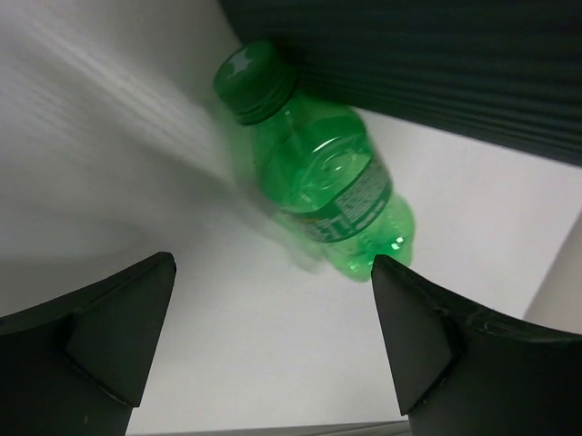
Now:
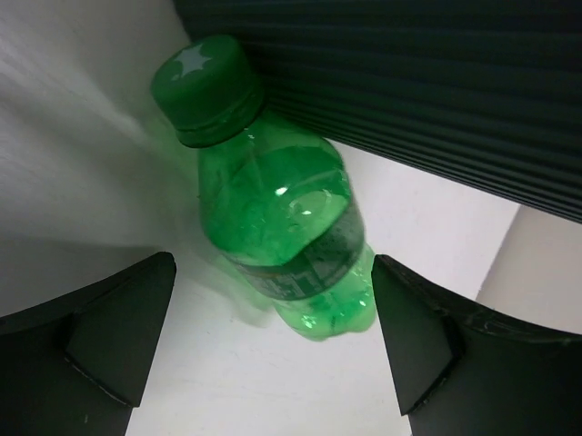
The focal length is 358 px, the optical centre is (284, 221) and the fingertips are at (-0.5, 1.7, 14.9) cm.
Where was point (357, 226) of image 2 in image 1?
[382, 179]
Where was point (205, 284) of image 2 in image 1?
[266, 236]
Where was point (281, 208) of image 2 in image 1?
[316, 167]
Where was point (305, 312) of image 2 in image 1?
[346, 255]
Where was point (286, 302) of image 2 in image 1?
[328, 244]
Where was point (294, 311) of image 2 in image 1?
[337, 254]
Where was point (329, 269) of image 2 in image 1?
[358, 215]
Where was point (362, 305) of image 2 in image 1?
[395, 249]
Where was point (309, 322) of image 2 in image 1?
[353, 265]
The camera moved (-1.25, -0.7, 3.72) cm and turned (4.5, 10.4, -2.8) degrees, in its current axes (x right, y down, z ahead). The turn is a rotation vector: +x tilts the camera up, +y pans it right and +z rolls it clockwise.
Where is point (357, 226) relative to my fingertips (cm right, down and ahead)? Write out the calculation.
Same point in image 1: (382, 179)
Lens distortion: small
With the camera's turn undone = (382, 179) rotated by (-4.5, -10.4, 2.8) degrees = (316, 211)
Disparity in x = 316 - 357 = -41 px
Pixels from centre = 316 - 284 = 32 px
Depth = (focal length * move right - pixels from centre * move ahead) / disparity = (358 * (-1.25) - 32 * 3.72) / (-41) = (-447.5 - 119.04) / (-41) = -566.54 / (-41) = 13.8 cm
Right of the camera = (x - centre x) * depth / focal length = (357 - 284) * 13.8 / 358 = 2.8 cm
Down from the camera = (y - centre y) * depth / focal length = (226 - 221) * 13.8 / 358 = 0.2 cm
From the fingertips = (right, down, depth) - fingertips = (2.8, 0.2, 13.8) - (-0.5, 1.7, 14.9) = (3.3, -1.5, -1.1) cm
Would closing now pinch that exact spot? maybe
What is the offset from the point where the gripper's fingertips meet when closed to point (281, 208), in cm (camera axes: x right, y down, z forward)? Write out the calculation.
Same point in image 1: (316, 167)
Lens distortion: small
With the camera's turn undone = (316, 167) rotated by (-4.5, -10.4, 2.8) degrees = (253, 196)
Disparity in x = 253 - 281 = -28 px
Pixels from centre = 253 - 284 = -31 px
Depth = (focal length * move right - pixels from centre * move ahead) / disparity = (358 * (-1.25) - (-31) * 3.72) / (-28) = (-447.5 - (-115.32)) / (-28) = -332.18 / (-28) = 11.9 cm
Right of the camera = (x - centre x) * depth / focal length = (281 - 284) * 11.9 / 358 = -0.1 cm
Down from the camera = (y - centre y) * depth / focal length = (208 - 221) * 11.9 / 358 = -0.4 cm
From the fingertips = (right, down, depth) - fingertips = (-0.1, -0.4, 11.9) - (-0.5, 1.7, 14.9) = (0.4, -2.1, -3.0) cm
Would closing now pinch that exact spot? no
